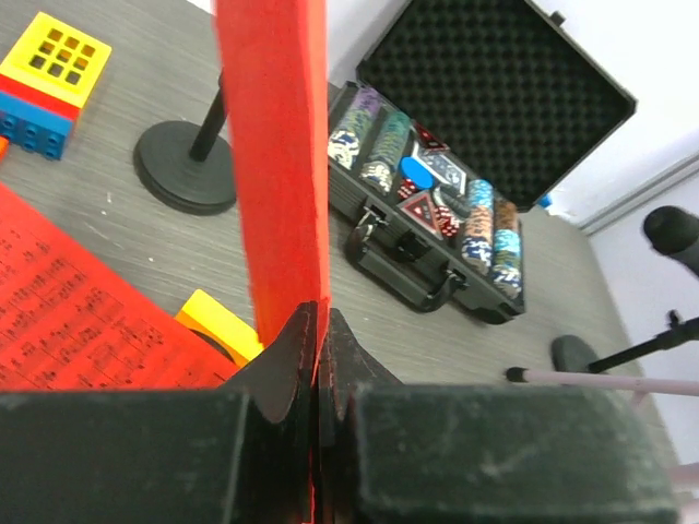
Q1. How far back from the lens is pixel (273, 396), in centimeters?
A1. 8 centimeters

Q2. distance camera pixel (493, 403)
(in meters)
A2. 0.03 meters

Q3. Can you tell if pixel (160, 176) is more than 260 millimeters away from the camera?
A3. Yes

